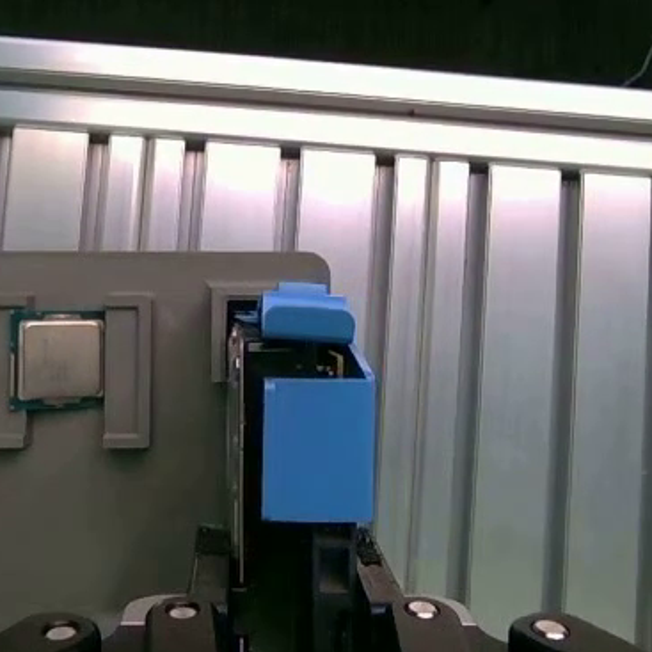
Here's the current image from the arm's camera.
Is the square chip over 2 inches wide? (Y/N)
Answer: N
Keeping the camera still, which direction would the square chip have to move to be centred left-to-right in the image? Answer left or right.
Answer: Right
